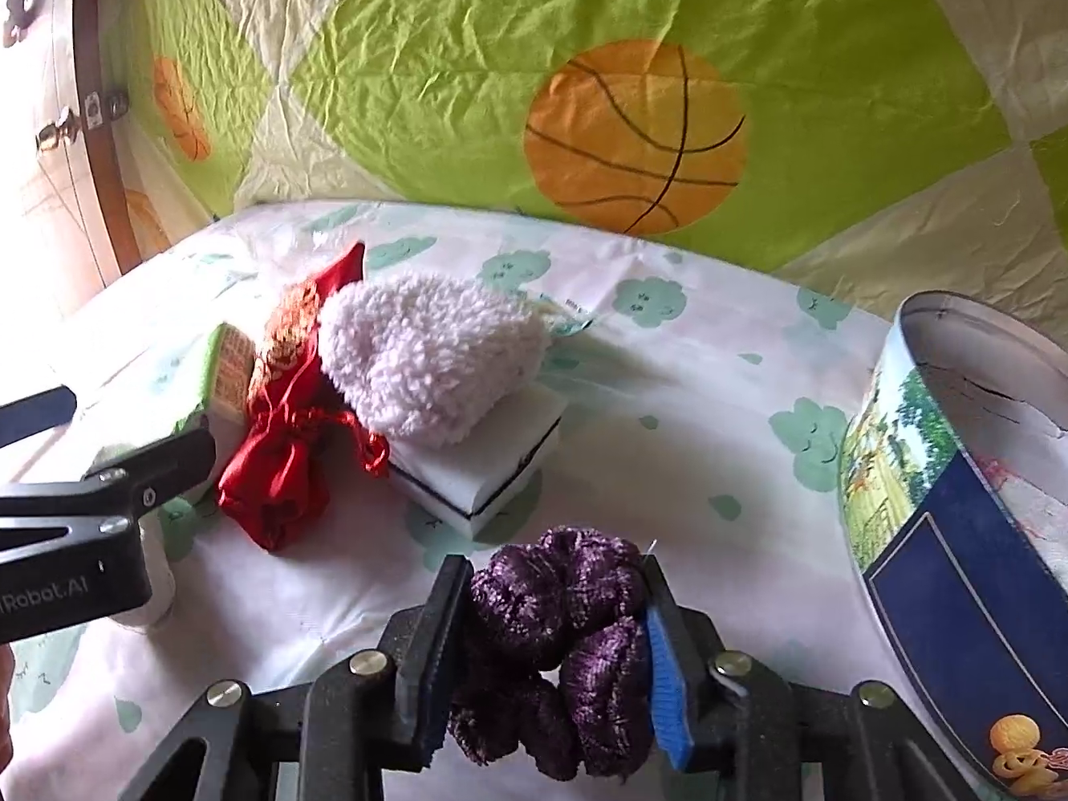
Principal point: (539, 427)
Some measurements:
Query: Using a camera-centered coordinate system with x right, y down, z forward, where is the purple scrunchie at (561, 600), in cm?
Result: (0.3, 3.3, 10.0)
